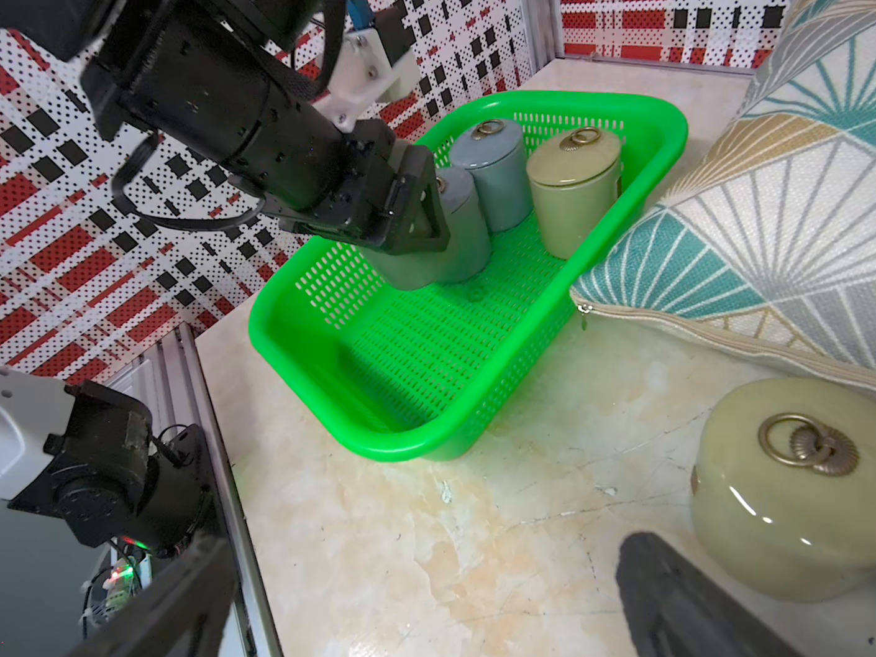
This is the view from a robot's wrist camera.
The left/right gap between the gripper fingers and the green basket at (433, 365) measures 12 millimeters to the right.
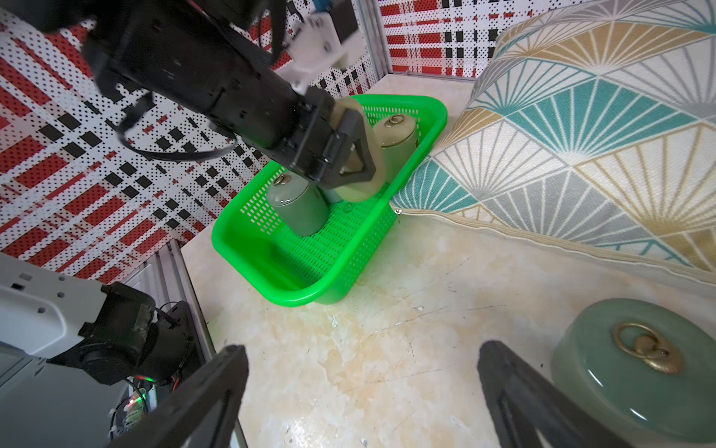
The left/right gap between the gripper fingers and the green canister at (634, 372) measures 177 millimeters to the right.
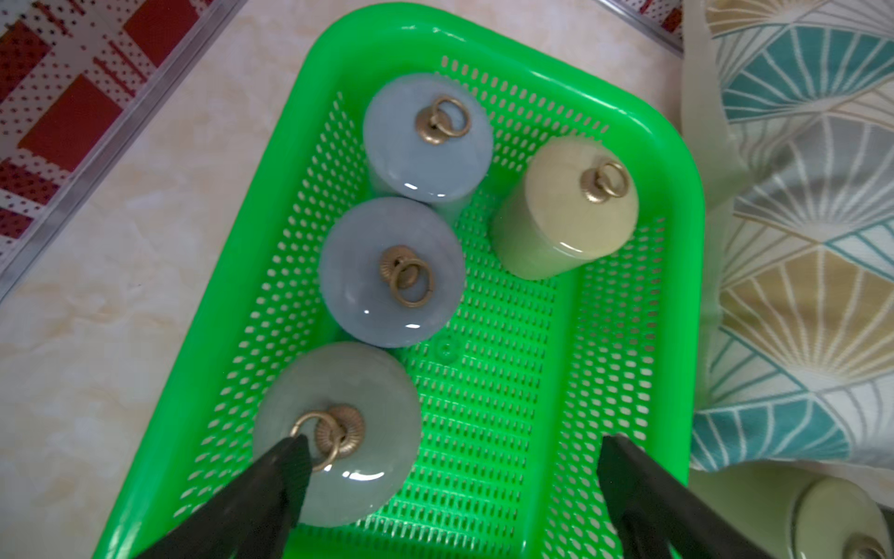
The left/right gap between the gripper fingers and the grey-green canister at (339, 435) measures 49 millimeters to the left.
